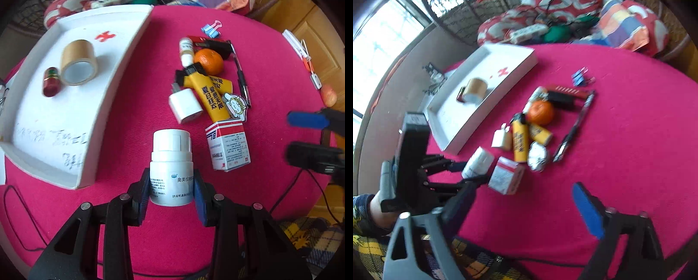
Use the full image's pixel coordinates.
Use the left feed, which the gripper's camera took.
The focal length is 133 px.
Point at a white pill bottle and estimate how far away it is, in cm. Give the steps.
Position in the image: (171, 166)
Endpoints: (149, 167), (193, 167)
Span in the image = 193 - 149 = 44 px
True span ~ 3.3 cm
Depth = focal length * true span / span in the image = 133 * 3.3 / 44 = 10.0 cm
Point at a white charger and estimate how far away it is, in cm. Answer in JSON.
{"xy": [185, 105], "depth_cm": 12.8}
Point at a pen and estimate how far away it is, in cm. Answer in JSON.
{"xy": [241, 80], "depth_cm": 16.4}
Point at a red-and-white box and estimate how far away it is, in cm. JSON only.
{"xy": [228, 146], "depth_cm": 11.9}
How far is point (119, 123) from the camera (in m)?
0.14
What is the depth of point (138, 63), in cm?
15.7
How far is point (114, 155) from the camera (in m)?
0.14
